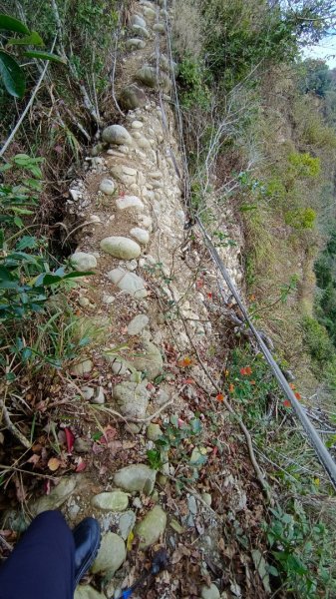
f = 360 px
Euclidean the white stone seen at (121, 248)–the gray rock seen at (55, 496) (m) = 1.49
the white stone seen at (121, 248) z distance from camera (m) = 2.44
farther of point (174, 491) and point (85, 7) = point (85, 7)
